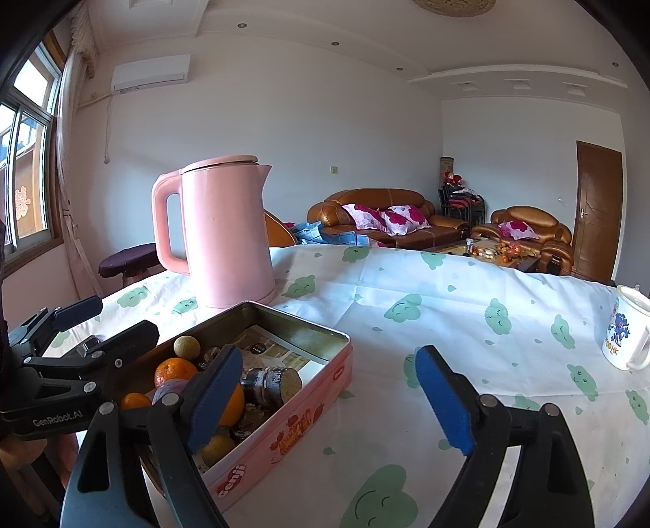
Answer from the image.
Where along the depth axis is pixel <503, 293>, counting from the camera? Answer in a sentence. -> It's about 12.4 in away.
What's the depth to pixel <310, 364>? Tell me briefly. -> About 9.8 in.
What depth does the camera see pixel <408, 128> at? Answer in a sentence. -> That's 130.0 in.
